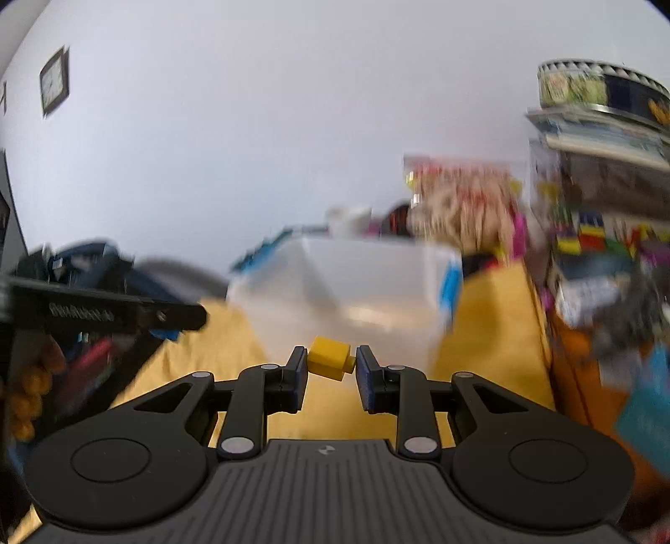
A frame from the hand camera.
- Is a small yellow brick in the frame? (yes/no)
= yes
